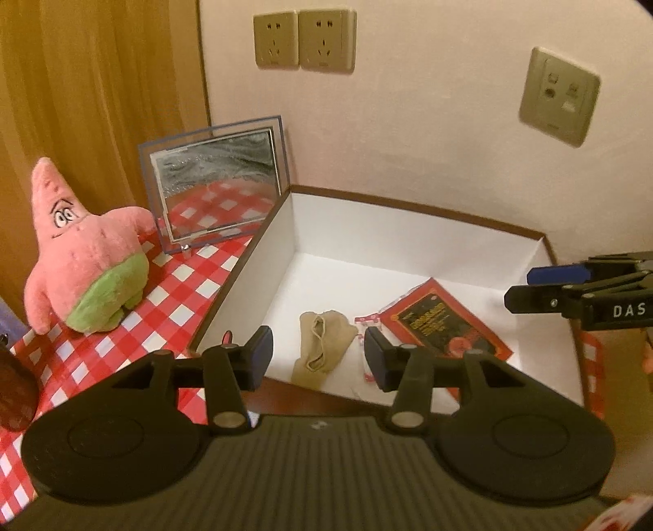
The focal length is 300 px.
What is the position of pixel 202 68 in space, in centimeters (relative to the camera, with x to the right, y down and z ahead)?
(-21.8, -35.7, 46.3)

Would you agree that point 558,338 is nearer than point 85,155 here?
Yes

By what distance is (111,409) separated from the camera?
0.054 meters

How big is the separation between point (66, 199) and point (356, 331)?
1.406 ft

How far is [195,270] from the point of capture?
0.430m

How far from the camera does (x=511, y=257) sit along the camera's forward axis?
13.59 inches

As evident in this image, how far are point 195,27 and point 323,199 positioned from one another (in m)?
0.411

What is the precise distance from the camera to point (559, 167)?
259mm

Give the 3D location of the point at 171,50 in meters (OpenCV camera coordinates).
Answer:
(-0.253, -0.355, 0.387)

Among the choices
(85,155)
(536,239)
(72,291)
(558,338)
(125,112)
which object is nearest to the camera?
(558,338)

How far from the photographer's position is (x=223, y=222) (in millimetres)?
462

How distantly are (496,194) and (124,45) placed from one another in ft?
1.906

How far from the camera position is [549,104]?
0.733 ft

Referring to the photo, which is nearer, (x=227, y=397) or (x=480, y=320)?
(x=227, y=397)

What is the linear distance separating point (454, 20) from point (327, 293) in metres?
0.377

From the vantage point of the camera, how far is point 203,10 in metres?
0.380

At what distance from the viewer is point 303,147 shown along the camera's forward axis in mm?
465

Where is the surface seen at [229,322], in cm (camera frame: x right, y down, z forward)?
(-8.4, 6.0, 27.6)

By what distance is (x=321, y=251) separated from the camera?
1.445ft

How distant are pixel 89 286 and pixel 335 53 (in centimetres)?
42.7

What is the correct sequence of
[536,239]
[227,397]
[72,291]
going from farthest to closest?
[536,239]
[72,291]
[227,397]

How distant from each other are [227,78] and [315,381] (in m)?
0.499
